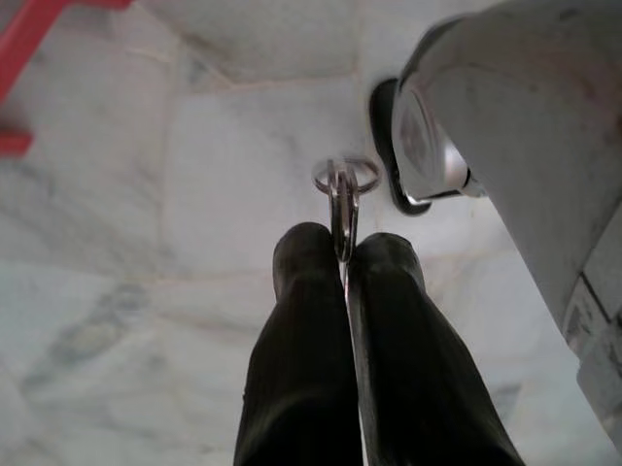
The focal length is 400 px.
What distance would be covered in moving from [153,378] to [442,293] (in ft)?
1.863

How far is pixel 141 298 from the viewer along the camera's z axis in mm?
682

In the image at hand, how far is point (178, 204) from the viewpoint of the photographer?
0.610 metres

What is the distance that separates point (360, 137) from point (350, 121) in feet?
0.085

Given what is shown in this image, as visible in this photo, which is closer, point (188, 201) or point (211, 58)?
point (211, 58)

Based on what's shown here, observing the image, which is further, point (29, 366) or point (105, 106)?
point (29, 366)

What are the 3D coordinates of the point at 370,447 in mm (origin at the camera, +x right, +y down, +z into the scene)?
(10, 36, 65)

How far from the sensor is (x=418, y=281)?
0.079 meters

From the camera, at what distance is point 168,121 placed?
0.561 m

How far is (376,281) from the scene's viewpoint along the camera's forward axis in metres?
0.076

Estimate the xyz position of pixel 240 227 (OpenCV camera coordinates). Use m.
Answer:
(-0.114, -0.007, 0.622)

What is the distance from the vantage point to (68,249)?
648 mm

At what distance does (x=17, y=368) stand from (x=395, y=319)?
960 mm

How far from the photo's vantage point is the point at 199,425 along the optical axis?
2.687ft

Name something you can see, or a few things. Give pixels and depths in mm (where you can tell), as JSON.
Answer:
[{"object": "marble floor", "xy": [147, 244], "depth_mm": 638}, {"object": "key ring", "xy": [345, 179]}]

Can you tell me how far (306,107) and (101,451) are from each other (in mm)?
858

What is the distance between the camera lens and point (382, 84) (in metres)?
0.534

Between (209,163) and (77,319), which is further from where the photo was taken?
(77,319)
